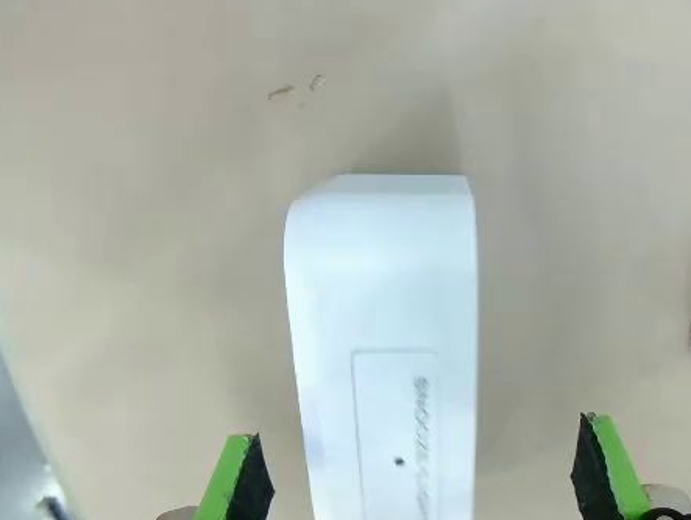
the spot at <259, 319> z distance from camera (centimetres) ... 22.1
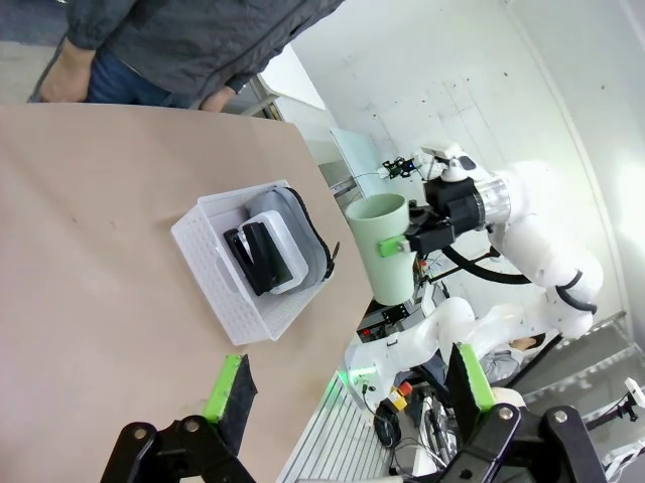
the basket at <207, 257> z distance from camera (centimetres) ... 47.0
